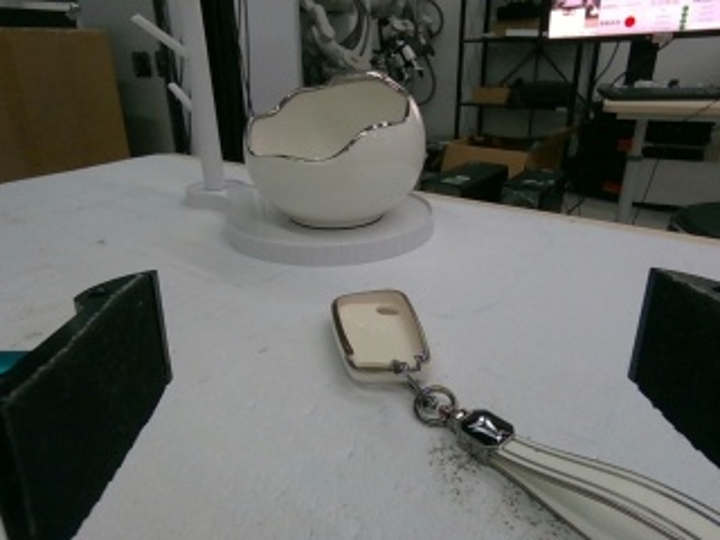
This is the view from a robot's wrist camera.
Judging from the image, how far is the surface at x=154, y=163 from the surface at x=673, y=190?

1.60 m

Which is nearer in depth, the surface at x=694, y=383 or the surface at x=394, y=64?

The surface at x=694, y=383

does the surface at x=158, y=61 sit further than 0.9 m away from the lens
Write 1 for yes and 0 for no.

1

